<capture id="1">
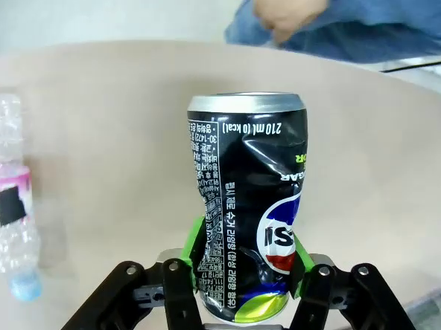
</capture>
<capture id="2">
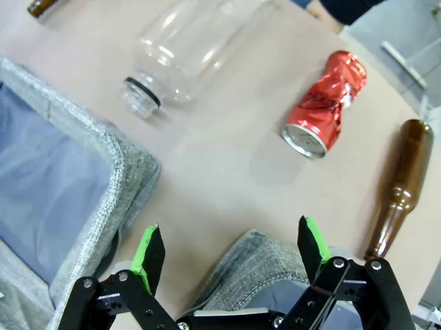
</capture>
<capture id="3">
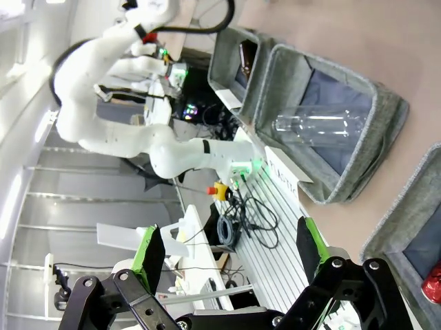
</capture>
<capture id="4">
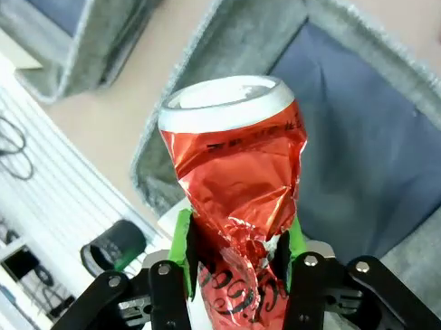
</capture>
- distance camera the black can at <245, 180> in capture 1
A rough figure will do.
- 4 inches
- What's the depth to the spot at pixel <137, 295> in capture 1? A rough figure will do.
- 4 inches
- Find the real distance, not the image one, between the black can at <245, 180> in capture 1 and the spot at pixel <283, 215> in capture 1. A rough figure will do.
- 1 inch
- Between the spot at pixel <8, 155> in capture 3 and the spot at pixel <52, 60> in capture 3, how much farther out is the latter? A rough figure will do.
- 43 inches
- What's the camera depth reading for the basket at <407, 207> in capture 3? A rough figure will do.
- 12 inches
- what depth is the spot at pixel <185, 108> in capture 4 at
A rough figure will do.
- 5 inches
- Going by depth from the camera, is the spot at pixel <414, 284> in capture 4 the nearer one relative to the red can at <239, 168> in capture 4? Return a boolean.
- false
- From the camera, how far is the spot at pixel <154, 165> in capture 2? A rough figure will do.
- 9 inches
